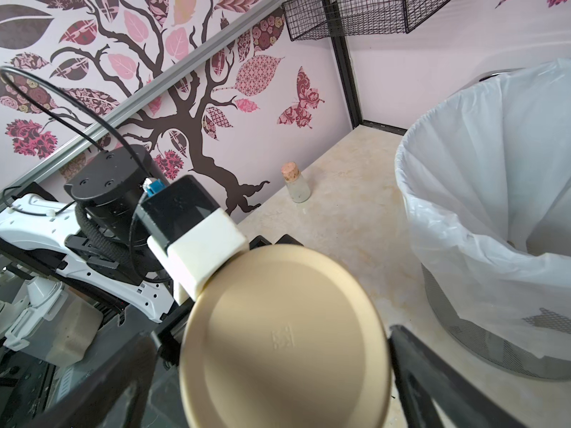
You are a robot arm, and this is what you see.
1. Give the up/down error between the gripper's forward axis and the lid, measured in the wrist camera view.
up by 4 millimetres
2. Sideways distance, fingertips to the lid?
right by 5 millimetres
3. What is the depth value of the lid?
94 millimetres
